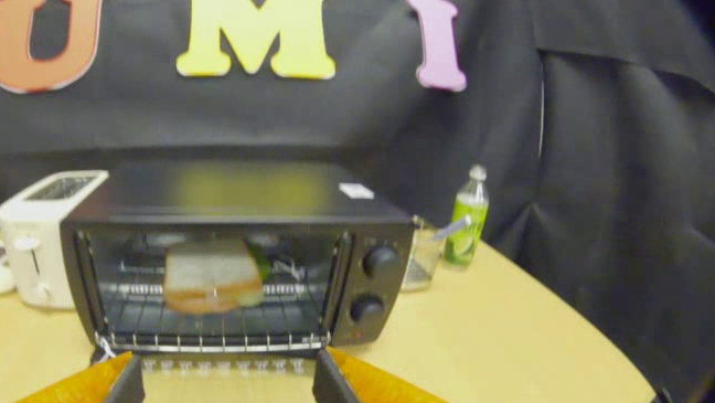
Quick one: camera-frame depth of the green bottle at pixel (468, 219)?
49.3 cm.
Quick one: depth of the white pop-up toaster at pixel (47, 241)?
28.4 cm.
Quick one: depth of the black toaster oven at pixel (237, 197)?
32.4 cm.
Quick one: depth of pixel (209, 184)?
35.1 cm.
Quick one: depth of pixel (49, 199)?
32.7 cm.
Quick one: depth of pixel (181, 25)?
61.4 cm.
